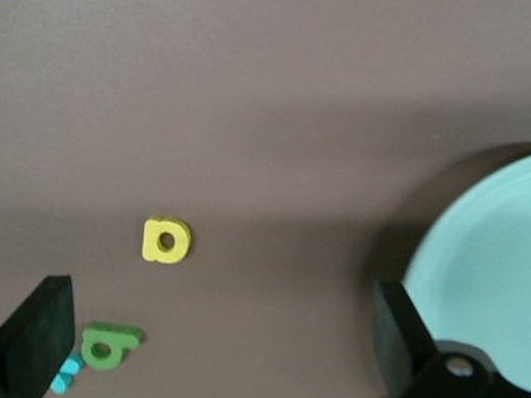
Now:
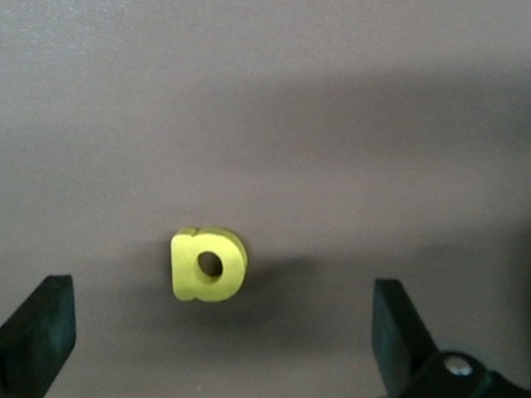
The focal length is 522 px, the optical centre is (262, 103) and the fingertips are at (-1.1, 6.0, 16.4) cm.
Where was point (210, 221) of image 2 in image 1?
[172, 213]
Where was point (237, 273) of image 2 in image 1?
[183, 247]
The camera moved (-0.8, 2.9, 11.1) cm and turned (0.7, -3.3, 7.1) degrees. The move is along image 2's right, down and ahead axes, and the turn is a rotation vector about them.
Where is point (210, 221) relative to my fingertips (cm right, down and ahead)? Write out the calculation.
Same point in image 1: (172, 213)
Lens distortion: small
Without the rotation = (172, 213) rotated by (-0.7, 3.3, -7.1) degrees = (217, 227)
Shift in x = 217 − 210 = 7 px, too small to triangulate
Depth ≈ 18.3 cm
Right of the camera = (x − centre x) × depth ÷ focal length = (210 − 262) × 18.3 ÷ 522 = -1.8 cm
Down from the camera = (y − centre y) × depth ÷ focal length = (221 − 103) × 18.3 ÷ 522 = 4.1 cm
From the fingertips = (right, down, depth) − fingertips = (-1.8, 4.1, 18.3) − (-1.1, 6.0, 16.4) = (-0.7, -1.9, 1.9) cm
If I closed now, would that point be between the fingertips? no
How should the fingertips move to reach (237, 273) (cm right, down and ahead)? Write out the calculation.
Same point in image 1: (183, 247)
Lens distortion: small
Without the rotation = (183, 247) rotated by (-0.7, 3.3, -7.1) degrees = (232, 260)
Shift in y = 260 − 273 = -13 px
Pixels from centre = 260 − 103 = 157 px
Depth = (focal length × move down − pixels from centre × move ahead) ÷ shift = (522 × 2.9 − 157 × 11.1) ÷ (-13) = (1513.8 − 1742.7) ÷ (-13) = -228.9 ÷ (-13) = 17.6 cm
Right of the camera = (x − centre x) × depth ÷ focal length = (237 − 262) × 17.6 ÷ 522 = -0.8 cm
Down from the camera = (y − centre y) × depth ÷ focal length = (273 − 103) × 17.6 ÷ 522 = 5.7 cm
From the fingertips = (right, down, depth) − fingertips = (-0.8, 5.7, 17.6) − (-1.1, 6.0, 16.4) = (0.3, -0.3, 1.2) cm
If I closed now, would that point be between the fingertips? maybe
